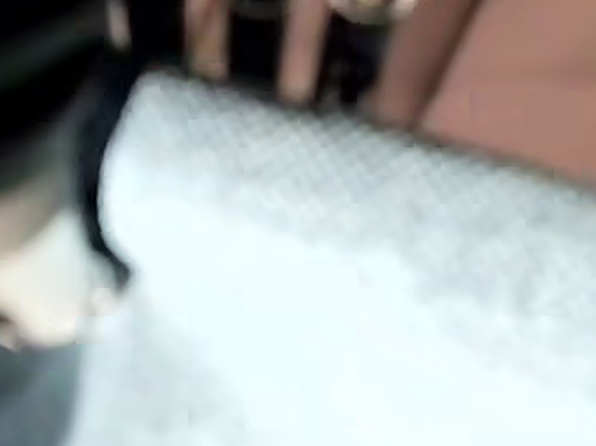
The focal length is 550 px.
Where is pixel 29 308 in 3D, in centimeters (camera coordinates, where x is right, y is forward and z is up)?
(-4.5, 8.9, -1.5)

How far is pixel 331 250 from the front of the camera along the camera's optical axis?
8.8 centimetres

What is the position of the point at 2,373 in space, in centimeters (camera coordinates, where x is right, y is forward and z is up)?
(-6.7, 11.9, -3.4)

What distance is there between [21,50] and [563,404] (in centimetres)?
9.5

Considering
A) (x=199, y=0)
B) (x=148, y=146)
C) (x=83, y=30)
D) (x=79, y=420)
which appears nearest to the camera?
(x=83, y=30)

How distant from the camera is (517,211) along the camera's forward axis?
87 mm

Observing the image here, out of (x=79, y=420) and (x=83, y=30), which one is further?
(x=79, y=420)

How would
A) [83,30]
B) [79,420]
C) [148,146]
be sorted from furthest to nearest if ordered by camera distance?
1. [79,420]
2. [148,146]
3. [83,30]

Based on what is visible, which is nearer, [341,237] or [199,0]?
[341,237]

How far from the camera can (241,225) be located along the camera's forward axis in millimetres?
87

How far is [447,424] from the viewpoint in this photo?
0.337 ft

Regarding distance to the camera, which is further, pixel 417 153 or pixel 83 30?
pixel 417 153

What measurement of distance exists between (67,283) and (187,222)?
24 mm

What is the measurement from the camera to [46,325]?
0.098 m

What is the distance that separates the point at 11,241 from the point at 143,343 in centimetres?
4.8

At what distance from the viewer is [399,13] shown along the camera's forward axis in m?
0.112

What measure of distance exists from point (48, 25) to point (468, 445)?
3.76 inches

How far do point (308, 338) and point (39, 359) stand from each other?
0.063 metres

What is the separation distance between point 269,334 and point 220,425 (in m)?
0.022

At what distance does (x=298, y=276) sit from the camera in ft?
0.297

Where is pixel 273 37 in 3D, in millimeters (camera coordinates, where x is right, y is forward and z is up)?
(-6, 123, 42)

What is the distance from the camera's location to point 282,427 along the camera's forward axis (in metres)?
0.107

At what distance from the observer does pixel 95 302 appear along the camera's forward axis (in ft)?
0.373
